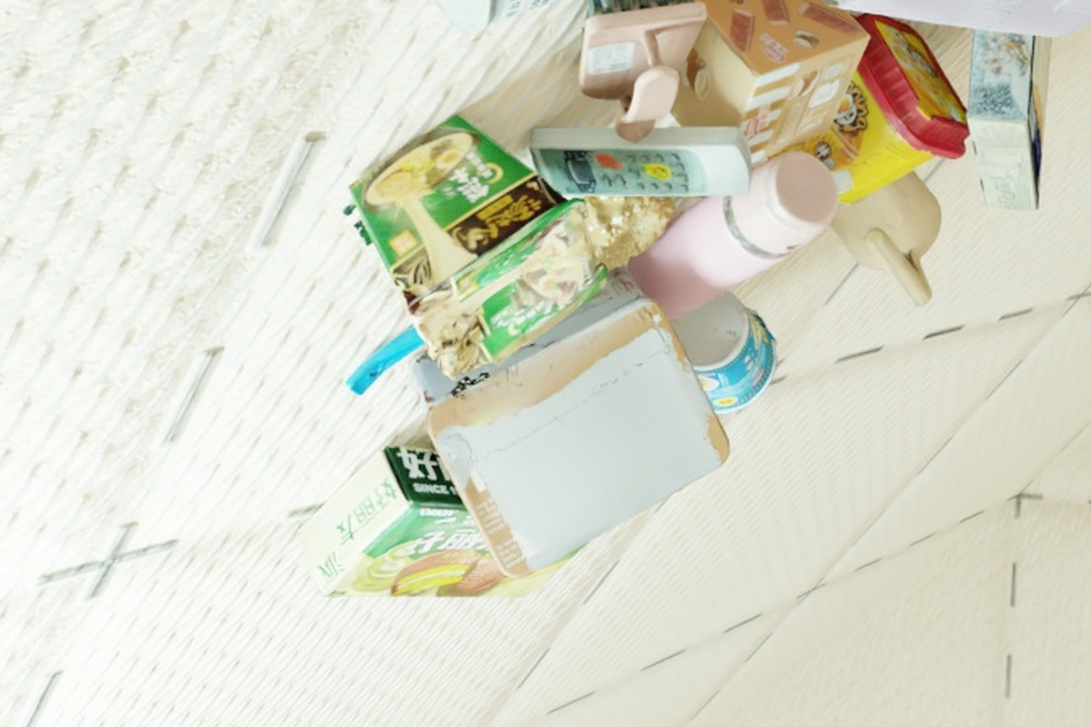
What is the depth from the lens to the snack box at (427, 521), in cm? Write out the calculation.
Opposite edges: (309, 563), (559, 563)
Actual size across the view ≈ 20.0 cm
Size in the image = 559 − 309 = 250 px
Focal length ≈ 1490 px
Distance from the camera = focal length × actual size ÷ size in the image = 1490 × 20.0 ÷ 250 = 119.2 cm
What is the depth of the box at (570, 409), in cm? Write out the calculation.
Opposite edges: (447, 476), (684, 352)
Actual size across the view ≈ 18.4 cm
Size in the image = √((684 − 447)² + (476 − 352)²) = 267 px
Distance from the camera = focal length × actual size ÷ size in the image = 1490 × 18.4 ÷ 267 = 102.7 cm
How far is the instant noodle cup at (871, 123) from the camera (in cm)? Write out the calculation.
Opposite edges: (792, 150), (916, 31)
Actual size across the view ≈ 12.4 cm
Size in the image = √((916 − 792)² + (150 − 31)²) = 172 px
Distance from the camera = focal length × actual size ÷ size in the image = 1490 × 12.4 ÷ 172 = 107.4 cm
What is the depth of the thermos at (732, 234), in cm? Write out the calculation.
Opposite edges: (640, 291), (832, 176)
Actual size across the view ≈ 15.7 cm
Size in the image = √((832 − 640)² + (291 − 176)²) = 224 px
Distance from the camera = focal length × actual size ÷ size in the image = 1490 × 15.7 ÷ 224 = 104.4 cm
